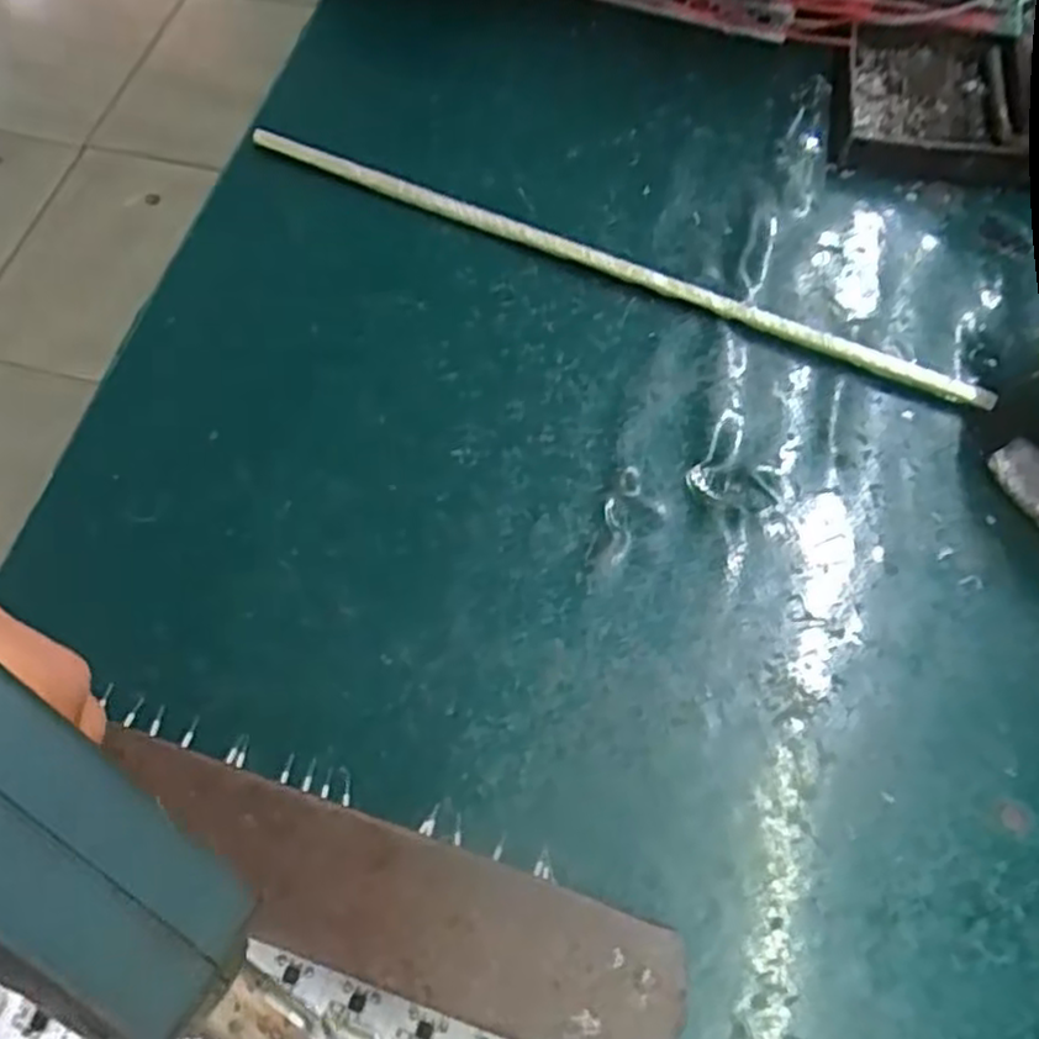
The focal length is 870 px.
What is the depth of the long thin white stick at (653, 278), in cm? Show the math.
Opposite edges: (250, 134), (992, 403)
Real size ~ 27.5 cm
Apparent size = sqrt((992 - 250)**2 + (403 - 134)**2) = 789 px
Distance from the camera = focal length * real size / apparent size = 870 * 27.5 / 789 = 30.3 cm
